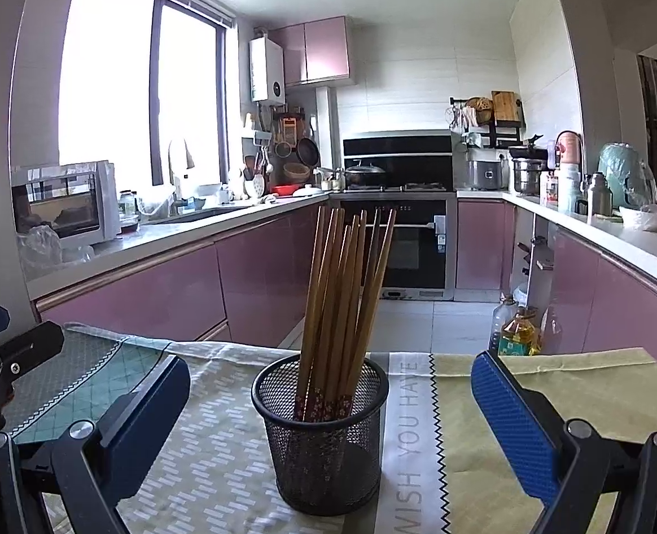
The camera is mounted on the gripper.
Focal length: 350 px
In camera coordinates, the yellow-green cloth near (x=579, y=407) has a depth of 0.26 meters.
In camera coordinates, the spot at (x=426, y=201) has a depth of 2.28 meters.
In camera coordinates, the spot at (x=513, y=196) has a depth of 1.78 meters.
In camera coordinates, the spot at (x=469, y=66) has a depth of 2.38 meters.
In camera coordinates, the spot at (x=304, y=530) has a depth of 0.19 meters.
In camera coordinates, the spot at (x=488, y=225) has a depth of 2.19 meters.
